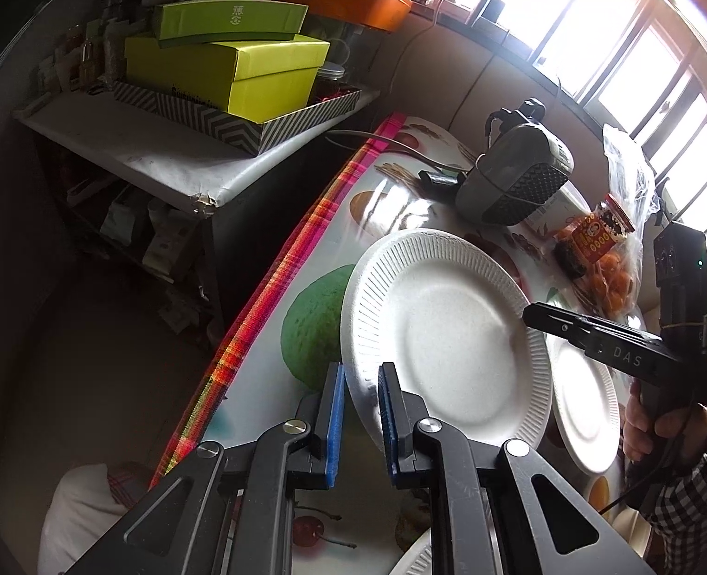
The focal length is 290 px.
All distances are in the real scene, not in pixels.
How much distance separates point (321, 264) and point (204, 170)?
0.476 feet

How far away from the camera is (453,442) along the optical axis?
67 millimetres

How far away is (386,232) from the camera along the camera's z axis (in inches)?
9.06

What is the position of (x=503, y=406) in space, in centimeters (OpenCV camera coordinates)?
(9.8, 7.7, 15.6)

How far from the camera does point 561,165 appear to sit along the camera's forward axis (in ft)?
0.68

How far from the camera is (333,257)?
0.653ft

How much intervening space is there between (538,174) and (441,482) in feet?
0.89

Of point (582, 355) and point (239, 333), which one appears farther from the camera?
point (582, 355)

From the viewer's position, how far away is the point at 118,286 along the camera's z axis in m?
0.68

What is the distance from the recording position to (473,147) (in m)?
0.52

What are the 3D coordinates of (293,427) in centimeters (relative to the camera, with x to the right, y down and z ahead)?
(-1.8, 4.1, 7.6)

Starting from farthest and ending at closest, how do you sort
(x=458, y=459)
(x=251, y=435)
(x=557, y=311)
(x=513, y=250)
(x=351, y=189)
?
(x=513, y=250), (x=351, y=189), (x=557, y=311), (x=251, y=435), (x=458, y=459)

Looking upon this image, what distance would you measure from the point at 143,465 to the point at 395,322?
0.78m

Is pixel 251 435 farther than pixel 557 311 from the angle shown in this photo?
No

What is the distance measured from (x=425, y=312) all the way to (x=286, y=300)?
3.45 inches

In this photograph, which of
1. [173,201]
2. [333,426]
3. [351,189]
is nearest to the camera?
[333,426]

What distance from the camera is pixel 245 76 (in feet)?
0.64

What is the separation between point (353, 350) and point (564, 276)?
371 mm

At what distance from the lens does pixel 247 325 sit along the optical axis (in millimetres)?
155

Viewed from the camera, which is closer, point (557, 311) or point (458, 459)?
point (458, 459)

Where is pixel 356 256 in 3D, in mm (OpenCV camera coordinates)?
(2, -22, 205)

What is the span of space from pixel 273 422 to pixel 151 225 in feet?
1.58

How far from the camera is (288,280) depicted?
0.18 m
